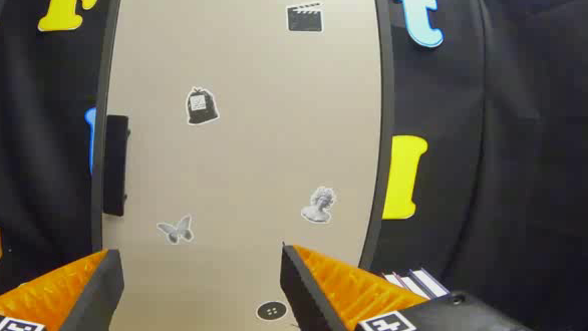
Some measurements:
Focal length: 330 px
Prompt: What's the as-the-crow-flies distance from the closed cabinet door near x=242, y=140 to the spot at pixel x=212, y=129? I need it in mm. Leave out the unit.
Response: 40

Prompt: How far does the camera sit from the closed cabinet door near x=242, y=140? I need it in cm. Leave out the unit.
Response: 38.1

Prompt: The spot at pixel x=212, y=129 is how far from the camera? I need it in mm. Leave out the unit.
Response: 378

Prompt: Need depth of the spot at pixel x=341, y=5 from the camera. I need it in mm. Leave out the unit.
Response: 359

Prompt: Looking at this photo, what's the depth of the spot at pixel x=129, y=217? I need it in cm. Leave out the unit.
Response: 39.1

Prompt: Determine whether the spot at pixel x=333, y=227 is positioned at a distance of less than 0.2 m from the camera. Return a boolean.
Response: false

